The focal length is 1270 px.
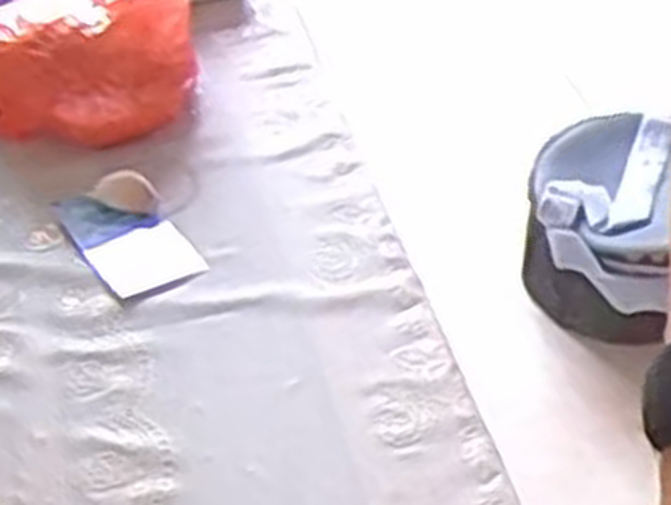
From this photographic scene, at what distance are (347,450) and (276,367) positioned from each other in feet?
0.22

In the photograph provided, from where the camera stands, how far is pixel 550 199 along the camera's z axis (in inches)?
52.10

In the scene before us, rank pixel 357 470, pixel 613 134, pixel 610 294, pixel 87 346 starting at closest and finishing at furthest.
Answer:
1. pixel 357 470
2. pixel 87 346
3. pixel 610 294
4. pixel 613 134

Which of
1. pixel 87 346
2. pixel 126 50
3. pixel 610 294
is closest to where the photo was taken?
pixel 87 346

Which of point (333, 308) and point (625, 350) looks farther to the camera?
point (625, 350)

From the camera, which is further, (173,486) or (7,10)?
(7,10)

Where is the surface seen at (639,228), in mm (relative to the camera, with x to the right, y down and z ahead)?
(313, -25, 1289)

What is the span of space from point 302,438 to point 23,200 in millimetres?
246

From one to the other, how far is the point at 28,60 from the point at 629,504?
2.405 feet

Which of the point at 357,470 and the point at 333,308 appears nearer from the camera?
the point at 357,470

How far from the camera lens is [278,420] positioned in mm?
609

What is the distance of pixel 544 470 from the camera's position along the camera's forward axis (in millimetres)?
1241

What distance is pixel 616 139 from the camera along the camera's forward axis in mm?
1399

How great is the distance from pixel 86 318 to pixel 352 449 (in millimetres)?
167

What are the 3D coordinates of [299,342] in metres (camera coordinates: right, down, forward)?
(-0.018, 0.046, 0.645)

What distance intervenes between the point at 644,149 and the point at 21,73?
0.81m

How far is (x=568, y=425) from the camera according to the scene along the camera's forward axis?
127.6 cm

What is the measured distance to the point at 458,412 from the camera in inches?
23.67

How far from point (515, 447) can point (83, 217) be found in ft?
2.18

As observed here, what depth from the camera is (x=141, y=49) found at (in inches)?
30.60

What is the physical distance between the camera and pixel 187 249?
71.0 centimetres

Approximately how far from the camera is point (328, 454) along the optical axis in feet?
1.93

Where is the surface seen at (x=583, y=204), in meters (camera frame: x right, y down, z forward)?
(0.260, -0.051, 1.322)
